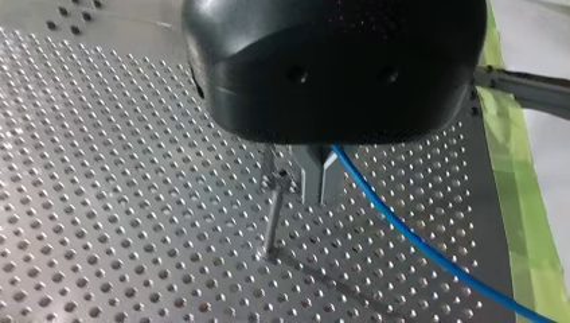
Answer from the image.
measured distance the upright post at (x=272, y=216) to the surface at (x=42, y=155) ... 24 centimeters
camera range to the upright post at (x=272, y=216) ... 31 centimeters
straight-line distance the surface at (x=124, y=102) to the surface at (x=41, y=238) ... 17 centimeters
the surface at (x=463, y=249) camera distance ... 39 centimeters
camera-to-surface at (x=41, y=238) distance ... 35 centimeters
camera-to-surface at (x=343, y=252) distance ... 37 centimeters
